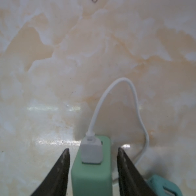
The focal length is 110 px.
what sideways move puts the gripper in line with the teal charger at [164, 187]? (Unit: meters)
right 0.057m
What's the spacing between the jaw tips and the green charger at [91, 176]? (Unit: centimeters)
2.9cm
